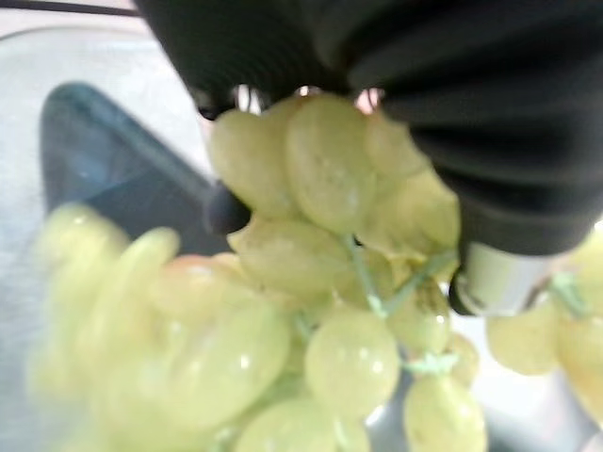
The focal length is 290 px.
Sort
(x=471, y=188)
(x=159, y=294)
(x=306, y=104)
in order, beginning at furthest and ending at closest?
1. (x=159, y=294)
2. (x=306, y=104)
3. (x=471, y=188)

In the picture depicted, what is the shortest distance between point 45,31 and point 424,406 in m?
0.48

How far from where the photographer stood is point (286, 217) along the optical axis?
0.09 m

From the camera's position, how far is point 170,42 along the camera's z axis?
0.07 m

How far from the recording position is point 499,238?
0.197 ft

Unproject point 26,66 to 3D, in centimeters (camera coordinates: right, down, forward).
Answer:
(-26.5, -17.0, 27.4)

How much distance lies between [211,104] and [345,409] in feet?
0.31

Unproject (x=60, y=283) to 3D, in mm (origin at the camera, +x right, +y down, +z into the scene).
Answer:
(-128, 20, 153)

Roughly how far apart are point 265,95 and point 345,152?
0.03 m

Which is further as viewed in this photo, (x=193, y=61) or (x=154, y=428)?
(x=154, y=428)

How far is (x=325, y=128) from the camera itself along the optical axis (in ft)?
0.24

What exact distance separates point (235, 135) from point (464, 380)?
0.11 m

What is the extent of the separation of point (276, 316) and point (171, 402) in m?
0.04

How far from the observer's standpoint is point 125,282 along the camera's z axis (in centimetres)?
12.5

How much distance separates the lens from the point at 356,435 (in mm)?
86

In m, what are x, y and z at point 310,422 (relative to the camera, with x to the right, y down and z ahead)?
(0.001, 0.046, 0.078)

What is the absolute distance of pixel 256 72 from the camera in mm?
77

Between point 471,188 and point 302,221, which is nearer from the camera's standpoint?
point 471,188

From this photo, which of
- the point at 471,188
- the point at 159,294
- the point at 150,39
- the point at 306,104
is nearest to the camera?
the point at 471,188

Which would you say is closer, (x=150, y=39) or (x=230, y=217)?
(x=230, y=217)

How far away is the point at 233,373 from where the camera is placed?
0.258 feet

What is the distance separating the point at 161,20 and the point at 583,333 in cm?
13.2

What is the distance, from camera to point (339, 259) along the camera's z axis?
8.6 centimetres
